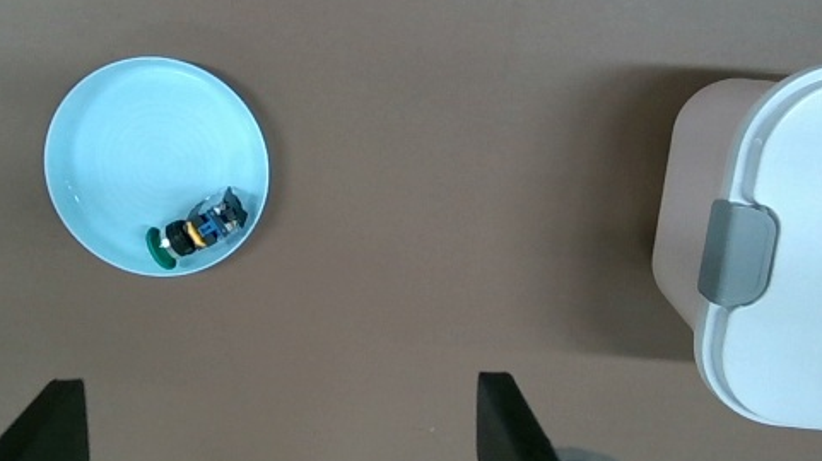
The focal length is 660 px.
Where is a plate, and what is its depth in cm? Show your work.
Position in the image: (120, 166)
Opposite edges: (76, 86), (239, 249)
Size in the image = √((239 - 76)² + (249 - 86)²) = 231 px
True size ≈ 18.7 cm
Depth = focal length × true size / size in the image = 660 × 18.7 / 231 = 53.4 cm
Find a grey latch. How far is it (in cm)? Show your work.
Position in the image: (737, 253)
Opposite edges: (728, 310), (747, 206)
Size in the image = √((747 - 728)² + (310 - 206)²) = 106 px
True size ≈ 6.4 cm
Depth = focal length × true size / size in the image = 660 × 6.4 / 106 = 39.8 cm
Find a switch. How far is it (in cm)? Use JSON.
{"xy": [195, 227], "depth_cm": 52.3}
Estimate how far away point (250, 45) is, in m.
0.536
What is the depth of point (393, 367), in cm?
58.6
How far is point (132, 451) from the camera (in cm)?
61.0
